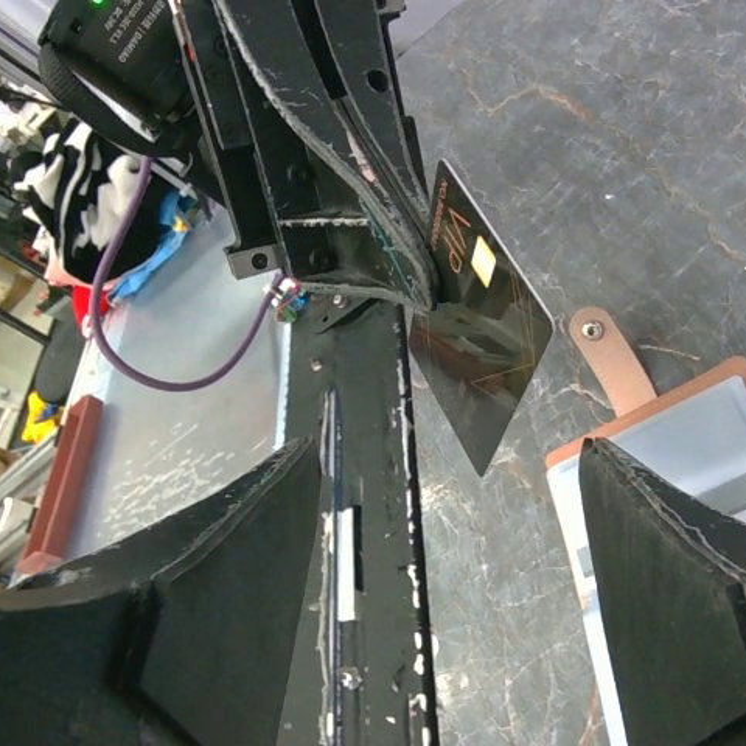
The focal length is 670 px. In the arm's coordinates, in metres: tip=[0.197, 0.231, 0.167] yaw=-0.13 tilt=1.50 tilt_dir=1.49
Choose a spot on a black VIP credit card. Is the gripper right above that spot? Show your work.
Black VIP credit card: at (479, 341)
Where the gripper would land: (711, 608)
Error right in the picture: about 0.001 m
Error up in the picture: about 0.037 m
Picture right, in the arm's axes = (cos(yaw), sin(yaw)) = (cos(-0.13), sin(-0.13)) = (0.992, -0.130)
Picture up, in the arm's axes = (-sin(yaw), cos(yaw)) = (0.130, 0.992)
Move = error right * picture right + error up * picture up = 0.001 * (0.992, -0.130) + 0.037 * (0.130, 0.992) = (0.006, 0.037) m
Goal = tip + move = (0.197, 0.231) + (0.006, 0.037) = (0.203, 0.268) m
Distance to move = sqrt(0.006^2 + 0.037^2) = 0.037 m
Lined up (within 0.02 m)? 0.037 >= 0.02, so no
